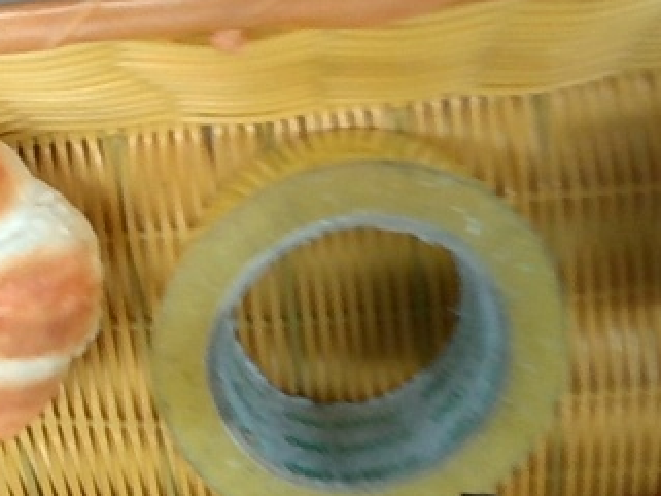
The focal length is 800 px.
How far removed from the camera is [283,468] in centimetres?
22.9

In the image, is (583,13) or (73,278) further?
(73,278)

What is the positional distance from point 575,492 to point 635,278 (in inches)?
3.18

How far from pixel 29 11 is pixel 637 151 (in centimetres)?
18.2

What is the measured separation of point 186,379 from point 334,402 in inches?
2.84

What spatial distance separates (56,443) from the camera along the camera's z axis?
0.270 meters

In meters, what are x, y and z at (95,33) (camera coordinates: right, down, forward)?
(-0.054, -0.049, 0.180)

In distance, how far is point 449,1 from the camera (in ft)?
0.599

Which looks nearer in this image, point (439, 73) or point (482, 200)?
point (482, 200)

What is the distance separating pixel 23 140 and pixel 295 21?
0.350ft

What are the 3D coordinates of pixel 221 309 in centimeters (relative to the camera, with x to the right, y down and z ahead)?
(-2.9, 1.6, 20.9)

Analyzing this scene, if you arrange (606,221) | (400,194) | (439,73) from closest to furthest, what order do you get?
(400,194) < (439,73) < (606,221)

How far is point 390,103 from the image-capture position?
0.245 m

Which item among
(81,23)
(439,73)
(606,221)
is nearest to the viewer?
(81,23)

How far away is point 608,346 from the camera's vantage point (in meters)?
0.271

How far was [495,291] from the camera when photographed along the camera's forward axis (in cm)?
21.3

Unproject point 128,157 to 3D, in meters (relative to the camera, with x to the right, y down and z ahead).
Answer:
(-0.063, -0.028, 0.245)

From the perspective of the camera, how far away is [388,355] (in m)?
0.271

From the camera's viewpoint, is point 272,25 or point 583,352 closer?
point 272,25

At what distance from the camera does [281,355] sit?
10.58 inches

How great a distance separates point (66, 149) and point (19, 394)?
3.03 inches

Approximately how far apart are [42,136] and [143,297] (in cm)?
6.1

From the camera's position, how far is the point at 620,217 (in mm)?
259
